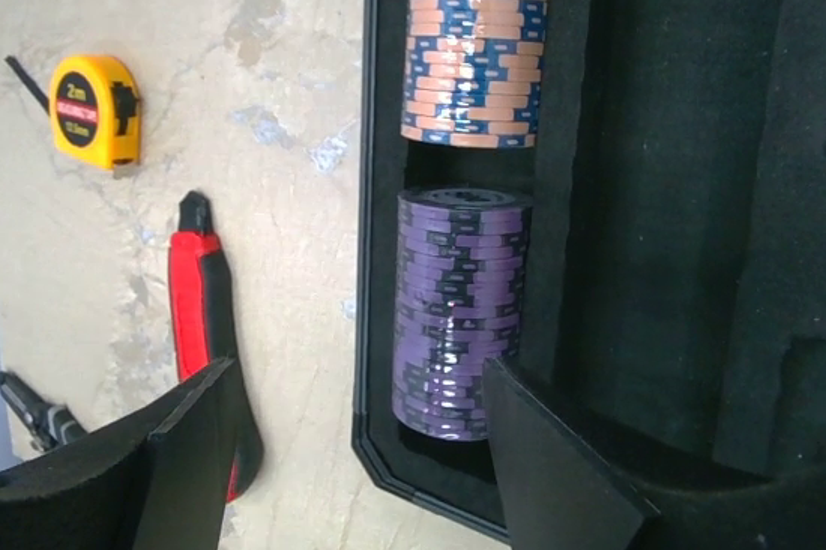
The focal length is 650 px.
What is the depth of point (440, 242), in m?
0.18
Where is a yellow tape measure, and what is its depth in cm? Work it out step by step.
Pixel: (92, 107)
Endpoints: (72, 56), (75, 157)
Size in the image = √((75 − 72)² + (157 − 56)²) = 101 px
Real size ≈ 5.3 cm
Distance = focal length × real size ÷ size in the image = 650 × 5.3 ÷ 101 = 34.1 cm
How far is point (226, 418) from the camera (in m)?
0.12
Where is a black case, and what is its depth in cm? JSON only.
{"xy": [792, 272], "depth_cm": 14.4}
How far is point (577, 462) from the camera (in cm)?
8.1
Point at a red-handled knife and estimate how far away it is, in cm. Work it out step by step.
Pixel: (203, 320)
Endpoints: (176, 352), (236, 341)
Size in the image = √((236 − 176)² + (352 − 341)²) = 61 px
Real size ≈ 3.2 cm
Distance = focal length × real size ÷ size in the image = 650 × 3.2 ÷ 61 = 34.1 cm
